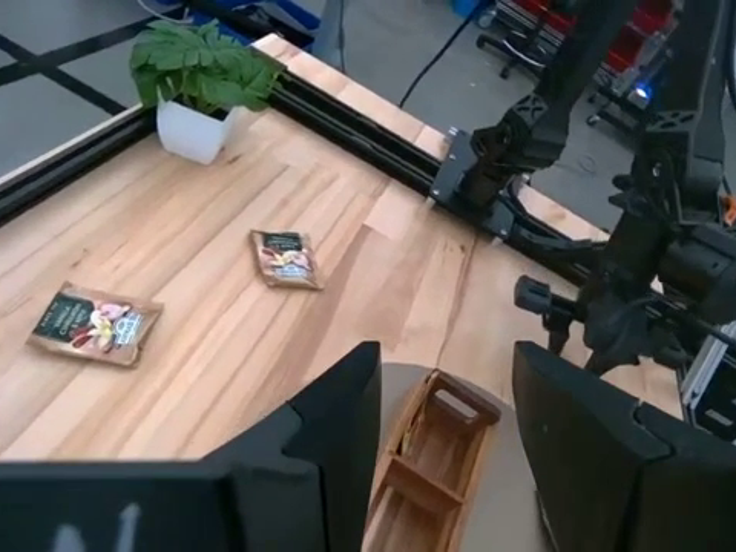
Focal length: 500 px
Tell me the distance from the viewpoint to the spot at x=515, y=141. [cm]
Maybe 58.1cm.
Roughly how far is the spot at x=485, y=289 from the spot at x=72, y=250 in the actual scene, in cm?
It comes to 43.3cm.
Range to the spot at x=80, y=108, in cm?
174.6cm from the camera.
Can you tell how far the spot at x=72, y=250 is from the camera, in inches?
Looks like 17.1in.
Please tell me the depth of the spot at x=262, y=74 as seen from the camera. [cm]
Somewhere near 50.1cm.
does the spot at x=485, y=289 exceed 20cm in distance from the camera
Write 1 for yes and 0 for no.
1
